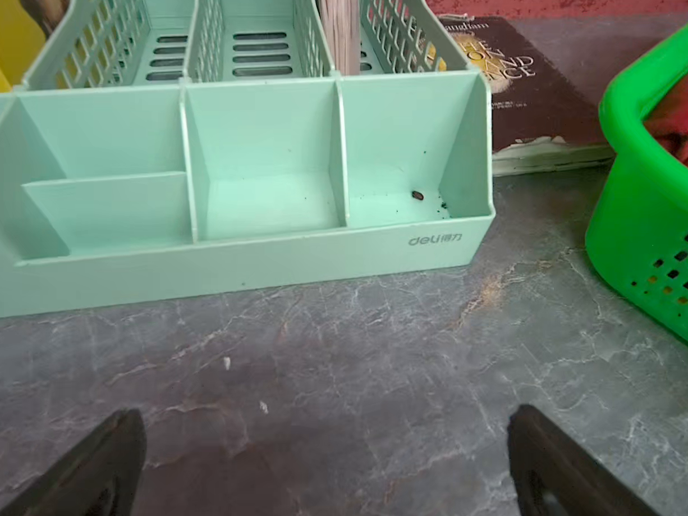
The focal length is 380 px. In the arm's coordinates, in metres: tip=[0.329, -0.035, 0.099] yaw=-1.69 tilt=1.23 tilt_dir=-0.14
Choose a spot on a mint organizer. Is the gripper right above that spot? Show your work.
Mint organizer: pixel (196, 263)
Going straight down, the gripper lands at: (316, 495)
Gap right in the image: about -0.064 m
Gap up in the image: about 0.089 m
Image right, in the arm's axes = (cos(yaw), sin(yaw)) = (cos(-1.69), sin(-1.69)) = (-0.119, -0.993)
Image up, in the arm's axes = (-sin(yaw), cos(yaw)) = (0.993, -0.119)
Move = gap right * image right + gap up * image up = -0.064 * (-0.119, -0.993) + 0.089 * (0.993, -0.119) = (0.096, 0.053) m
Goal = tip + move = (0.329, -0.035) + (0.096, 0.053) = (0.425, 0.018) m
Length of the move = sqrt(0.096^2 + 0.053^2) = 0.110 m
Lined up (within 0.02 m)? 0.110 >= 0.02, so no
